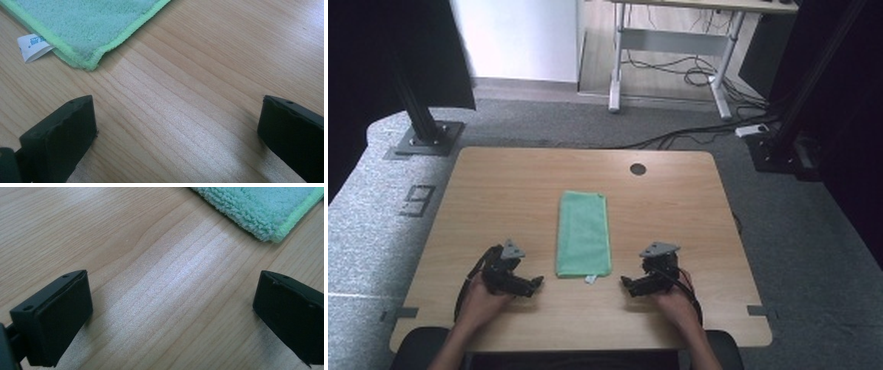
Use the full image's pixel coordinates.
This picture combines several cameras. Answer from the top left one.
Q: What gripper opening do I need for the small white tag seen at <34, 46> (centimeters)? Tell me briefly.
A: Looks like 1.9 cm.
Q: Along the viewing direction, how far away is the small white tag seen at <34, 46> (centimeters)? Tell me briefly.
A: The camera is 11.7 cm from the small white tag seen at <34, 46>.
